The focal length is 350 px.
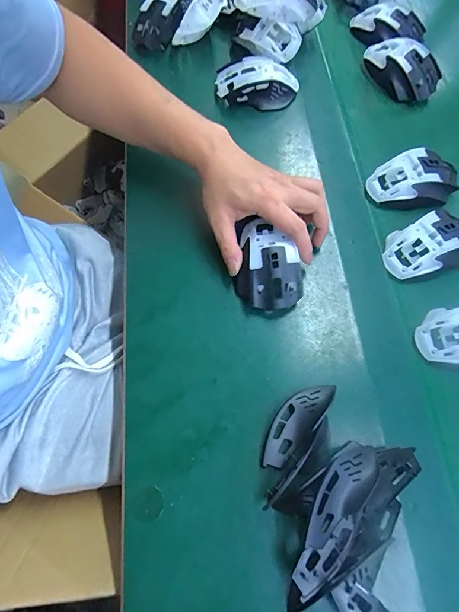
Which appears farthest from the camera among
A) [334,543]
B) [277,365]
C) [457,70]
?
[457,70]

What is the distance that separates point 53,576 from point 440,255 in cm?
51.0

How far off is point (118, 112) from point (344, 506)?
45.2 centimetres

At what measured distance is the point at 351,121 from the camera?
511 millimetres

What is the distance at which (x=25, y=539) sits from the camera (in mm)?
377

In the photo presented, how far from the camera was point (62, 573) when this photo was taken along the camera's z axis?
1.099 ft

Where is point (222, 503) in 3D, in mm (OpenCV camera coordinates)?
(-6, 179, 322)

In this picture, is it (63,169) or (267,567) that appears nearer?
(267,567)

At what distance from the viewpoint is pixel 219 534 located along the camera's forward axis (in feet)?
1.027

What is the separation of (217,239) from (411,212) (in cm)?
25.1

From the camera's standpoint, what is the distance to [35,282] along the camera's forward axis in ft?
1.215

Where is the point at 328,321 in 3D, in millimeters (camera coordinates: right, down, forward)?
(107, 16, 385)

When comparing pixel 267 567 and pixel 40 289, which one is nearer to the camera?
pixel 267 567

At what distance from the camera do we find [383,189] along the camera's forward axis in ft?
1.478

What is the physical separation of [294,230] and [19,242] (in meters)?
0.279

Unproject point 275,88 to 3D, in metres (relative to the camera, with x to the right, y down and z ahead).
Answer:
(0.063, -0.298, 0.485)

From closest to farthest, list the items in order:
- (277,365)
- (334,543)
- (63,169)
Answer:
(334,543) < (277,365) < (63,169)

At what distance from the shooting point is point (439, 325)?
378 millimetres

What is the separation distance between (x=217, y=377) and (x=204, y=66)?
46.4 centimetres

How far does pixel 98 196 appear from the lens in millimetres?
1184

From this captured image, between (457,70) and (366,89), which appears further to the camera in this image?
(457,70)

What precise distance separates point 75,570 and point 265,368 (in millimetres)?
264

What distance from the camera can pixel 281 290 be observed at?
373 millimetres
